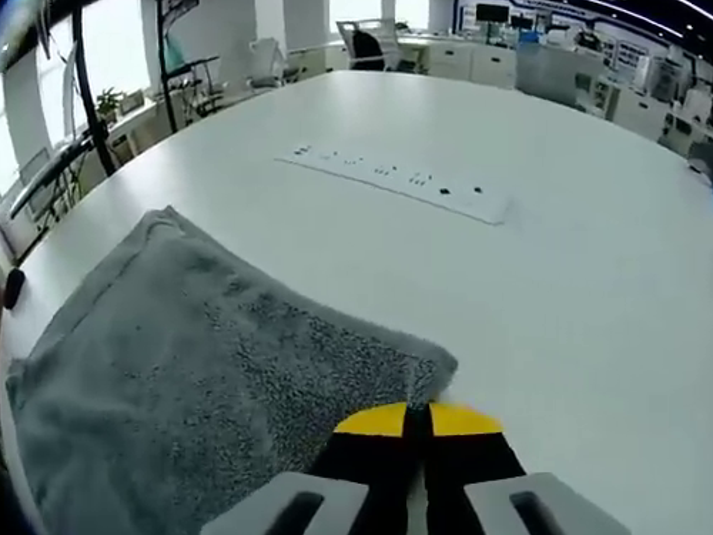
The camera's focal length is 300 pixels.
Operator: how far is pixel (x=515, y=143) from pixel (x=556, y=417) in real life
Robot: 14.3 inches
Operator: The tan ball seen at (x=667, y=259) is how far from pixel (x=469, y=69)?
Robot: I can't spot any tan ball.
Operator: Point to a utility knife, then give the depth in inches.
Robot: I can't see the utility knife here.
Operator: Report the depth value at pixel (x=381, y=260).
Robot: 8.3 inches
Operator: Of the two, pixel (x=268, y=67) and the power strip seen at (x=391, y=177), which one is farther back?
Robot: Pixel (x=268, y=67)
